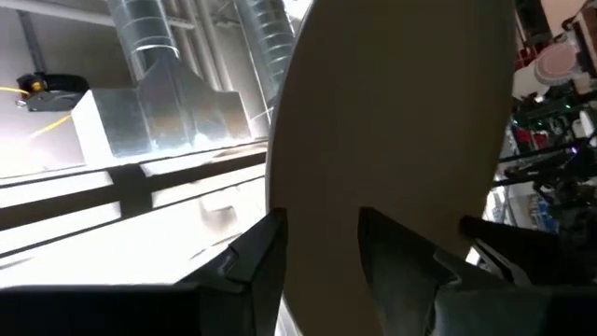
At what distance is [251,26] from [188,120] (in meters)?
1.579

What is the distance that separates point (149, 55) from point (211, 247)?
1364 millimetres

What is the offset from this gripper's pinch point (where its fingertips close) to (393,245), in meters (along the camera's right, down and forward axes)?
(0.014, 0.002, -0.032)

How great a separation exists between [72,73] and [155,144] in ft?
4.540

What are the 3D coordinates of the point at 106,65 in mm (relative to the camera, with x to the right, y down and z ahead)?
(-1578, -834, 2490)

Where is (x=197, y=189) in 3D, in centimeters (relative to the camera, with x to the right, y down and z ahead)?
(-46.5, 10.5, 141.2)

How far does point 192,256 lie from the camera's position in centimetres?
213.4

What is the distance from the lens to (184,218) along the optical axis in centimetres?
217.4

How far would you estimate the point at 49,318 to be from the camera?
3.4cm

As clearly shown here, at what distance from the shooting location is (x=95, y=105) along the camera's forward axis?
1590mm

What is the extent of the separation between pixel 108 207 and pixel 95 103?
78.8 cm

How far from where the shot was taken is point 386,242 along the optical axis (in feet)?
0.267

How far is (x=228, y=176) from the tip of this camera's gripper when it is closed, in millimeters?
1491

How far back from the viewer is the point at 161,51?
1.748m

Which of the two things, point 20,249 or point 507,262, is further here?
point 20,249

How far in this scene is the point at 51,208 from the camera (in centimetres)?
98.0

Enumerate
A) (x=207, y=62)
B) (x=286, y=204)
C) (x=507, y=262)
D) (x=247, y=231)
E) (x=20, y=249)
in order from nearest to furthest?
1. (x=247, y=231)
2. (x=286, y=204)
3. (x=507, y=262)
4. (x=20, y=249)
5. (x=207, y=62)

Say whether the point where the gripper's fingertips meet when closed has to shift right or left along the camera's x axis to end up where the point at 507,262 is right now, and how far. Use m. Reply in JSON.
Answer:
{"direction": "right", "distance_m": 0.177}

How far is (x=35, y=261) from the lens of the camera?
1.596m

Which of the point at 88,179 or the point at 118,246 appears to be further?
the point at 118,246

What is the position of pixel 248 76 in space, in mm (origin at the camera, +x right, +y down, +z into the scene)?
(-455, -849, 2845)

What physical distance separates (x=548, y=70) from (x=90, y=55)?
325.1 cm

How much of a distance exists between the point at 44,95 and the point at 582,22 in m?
2.952

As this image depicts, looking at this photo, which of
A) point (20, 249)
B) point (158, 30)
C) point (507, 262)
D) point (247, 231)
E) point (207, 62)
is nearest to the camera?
point (247, 231)

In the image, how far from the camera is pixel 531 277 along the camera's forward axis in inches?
9.91

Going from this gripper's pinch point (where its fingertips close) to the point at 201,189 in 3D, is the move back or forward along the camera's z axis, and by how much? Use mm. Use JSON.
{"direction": "forward", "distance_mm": 1321}

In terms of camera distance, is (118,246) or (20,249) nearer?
(20,249)
